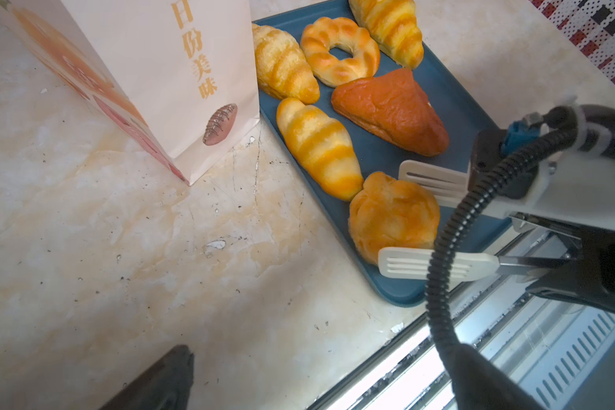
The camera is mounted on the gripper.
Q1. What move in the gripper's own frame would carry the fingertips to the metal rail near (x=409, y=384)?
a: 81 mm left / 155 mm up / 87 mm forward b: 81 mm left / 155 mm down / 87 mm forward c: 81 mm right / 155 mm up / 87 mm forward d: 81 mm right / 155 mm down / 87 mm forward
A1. d

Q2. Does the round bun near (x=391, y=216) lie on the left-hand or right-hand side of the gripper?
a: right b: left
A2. a

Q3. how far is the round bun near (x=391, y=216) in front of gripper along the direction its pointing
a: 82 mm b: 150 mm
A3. b

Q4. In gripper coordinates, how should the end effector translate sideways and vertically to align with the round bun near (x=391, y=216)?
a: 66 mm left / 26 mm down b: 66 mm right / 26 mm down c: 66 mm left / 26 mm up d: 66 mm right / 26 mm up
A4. b

